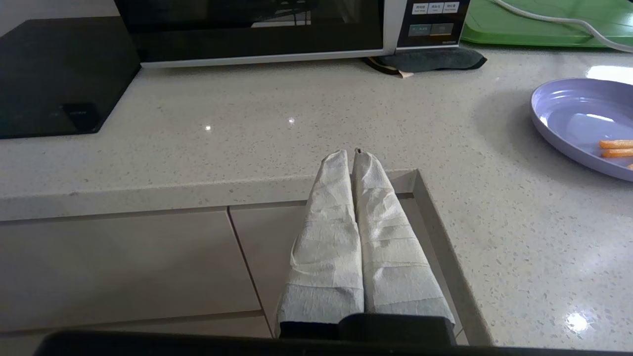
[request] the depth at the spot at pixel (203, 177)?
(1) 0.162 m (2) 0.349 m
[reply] 2
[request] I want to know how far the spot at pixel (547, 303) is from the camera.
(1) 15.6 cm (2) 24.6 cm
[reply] 2
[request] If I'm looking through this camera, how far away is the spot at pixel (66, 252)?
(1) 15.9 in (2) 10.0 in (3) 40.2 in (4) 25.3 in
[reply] 1
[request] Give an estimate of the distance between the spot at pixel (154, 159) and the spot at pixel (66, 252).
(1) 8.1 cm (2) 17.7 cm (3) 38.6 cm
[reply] 2
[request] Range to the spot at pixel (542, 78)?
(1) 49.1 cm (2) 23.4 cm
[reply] 1
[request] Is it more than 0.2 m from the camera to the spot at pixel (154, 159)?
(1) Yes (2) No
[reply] 1
